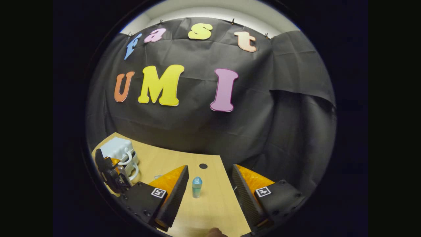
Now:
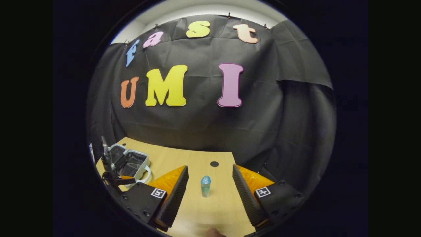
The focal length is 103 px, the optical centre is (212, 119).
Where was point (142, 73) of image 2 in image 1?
[138, 68]
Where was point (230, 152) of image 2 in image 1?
[218, 156]
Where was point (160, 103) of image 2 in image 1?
[153, 101]
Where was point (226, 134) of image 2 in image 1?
[215, 137]
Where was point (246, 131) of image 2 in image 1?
[235, 135]
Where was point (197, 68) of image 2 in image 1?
[194, 70]
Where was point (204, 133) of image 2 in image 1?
[194, 135]
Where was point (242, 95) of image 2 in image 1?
[234, 101]
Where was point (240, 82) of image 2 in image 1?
[234, 88]
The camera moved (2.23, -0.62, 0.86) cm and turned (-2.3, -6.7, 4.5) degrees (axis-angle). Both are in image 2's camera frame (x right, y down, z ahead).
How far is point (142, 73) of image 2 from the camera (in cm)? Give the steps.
Same point in image 1: (138, 68)
Lens distortion: too large to triangulate
Depth by eye ≈ 64.6 cm
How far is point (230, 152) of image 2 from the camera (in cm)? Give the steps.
Same point in image 1: (218, 156)
Lens distortion: too large to triangulate
Depth by eye ≈ 74.2 cm
